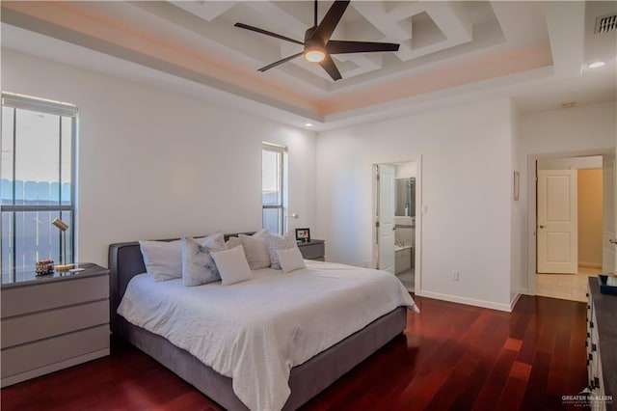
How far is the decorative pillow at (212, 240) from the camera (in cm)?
329.3
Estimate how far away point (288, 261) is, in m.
3.572
